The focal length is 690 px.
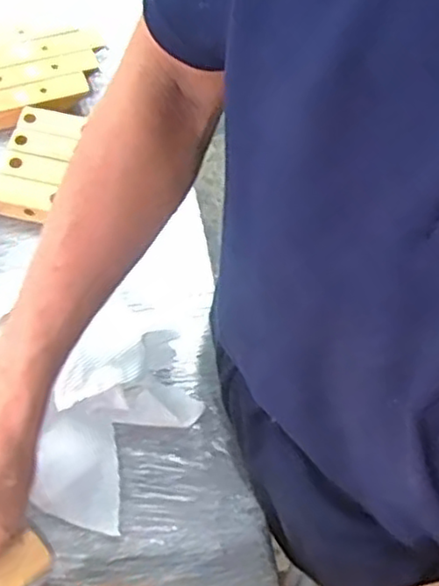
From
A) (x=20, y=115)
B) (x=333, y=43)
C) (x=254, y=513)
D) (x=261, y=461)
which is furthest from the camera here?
(x=20, y=115)

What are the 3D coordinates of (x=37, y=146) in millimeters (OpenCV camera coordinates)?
(-157, -126, 570)

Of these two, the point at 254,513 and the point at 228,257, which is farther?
the point at 254,513

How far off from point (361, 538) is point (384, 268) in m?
0.201

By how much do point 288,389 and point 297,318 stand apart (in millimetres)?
50

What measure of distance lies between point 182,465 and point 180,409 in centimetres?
4.0

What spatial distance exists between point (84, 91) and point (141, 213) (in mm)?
275

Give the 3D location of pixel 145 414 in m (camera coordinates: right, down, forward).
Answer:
(-0.054, 0.087, 0.495)

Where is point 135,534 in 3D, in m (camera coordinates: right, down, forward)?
(-0.059, 0.165, 0.473)

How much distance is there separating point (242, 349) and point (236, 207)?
3.09 inches

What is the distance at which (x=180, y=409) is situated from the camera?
1.667 feet

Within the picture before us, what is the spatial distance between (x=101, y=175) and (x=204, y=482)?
9.52 inches

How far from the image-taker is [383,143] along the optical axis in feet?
0.757

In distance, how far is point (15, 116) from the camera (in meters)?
0.587

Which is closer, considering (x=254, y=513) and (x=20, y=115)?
(x=254, y=513)

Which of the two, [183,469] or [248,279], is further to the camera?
[183,469]

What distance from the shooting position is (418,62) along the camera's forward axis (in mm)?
209

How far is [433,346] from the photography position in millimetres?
257

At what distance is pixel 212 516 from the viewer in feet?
1.603

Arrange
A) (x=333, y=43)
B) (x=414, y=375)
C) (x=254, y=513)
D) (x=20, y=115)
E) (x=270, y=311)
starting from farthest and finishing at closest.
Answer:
(x=20, y=115) > (x=254, y=513) > (x=270, y=311) > (x=414, y=375) > (x=333, y=43)

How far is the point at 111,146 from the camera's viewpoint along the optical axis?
370 mm

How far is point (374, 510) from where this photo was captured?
354mm

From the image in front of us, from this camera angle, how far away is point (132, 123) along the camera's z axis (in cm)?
36.8
